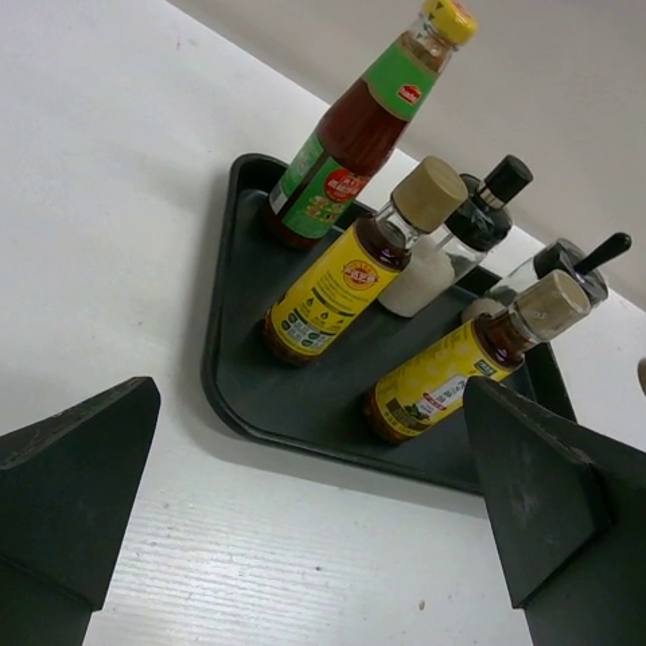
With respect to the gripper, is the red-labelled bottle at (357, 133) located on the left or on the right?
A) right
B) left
A

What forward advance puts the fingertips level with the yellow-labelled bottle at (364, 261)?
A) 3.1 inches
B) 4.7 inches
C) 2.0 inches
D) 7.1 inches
B

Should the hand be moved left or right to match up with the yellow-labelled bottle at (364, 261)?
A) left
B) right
B

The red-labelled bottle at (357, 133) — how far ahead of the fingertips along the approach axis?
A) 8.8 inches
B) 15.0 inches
A

